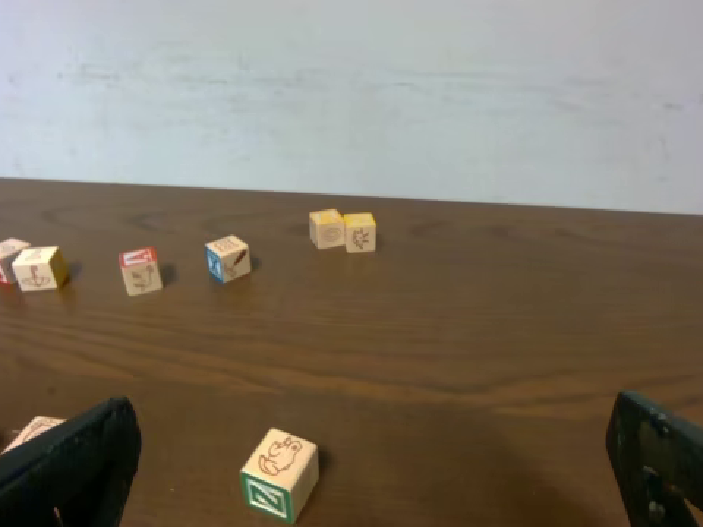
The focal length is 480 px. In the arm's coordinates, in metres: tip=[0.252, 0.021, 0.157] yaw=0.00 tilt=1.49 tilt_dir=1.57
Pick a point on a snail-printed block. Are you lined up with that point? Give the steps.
Snail-printed block: at (281, 467)
Where the gripper would land if lowered straight down: below the picture
Offset right in the picture ≈ -0.043 m
Offset up in the picture ≈ 0.094 m
Picture right, in the arm's axes = (cos(yaw), sin(yaw)) = (cos(0.00), sin(0.00)) = (1.000, 0.000)
Picture up, in the arm's axes = (-sin(yaw), cos(yaw)) = (0.000, 1.000)
Move = offset right * picture right + offset up * picture up = -0.043 * (1.000, 0.000) + 0.094 * (0.000, 1.000) = (-0.043, 0.094) m
New position = tip + move = (0.252, 0.021) + (-0.043, 0.094) = (0.209, 0.115) m
Distance to move = sqrt((-0.043)^2 + 0.094^2) = 0.103 m
Lined up (within 0.02 m)? 0.103 >= 0.02, so no
